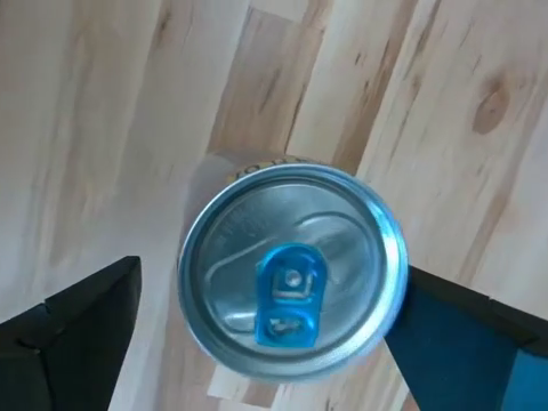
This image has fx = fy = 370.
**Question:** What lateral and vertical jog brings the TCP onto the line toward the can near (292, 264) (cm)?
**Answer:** Right: 0.5 centimetres, up: 1.8 centimetres

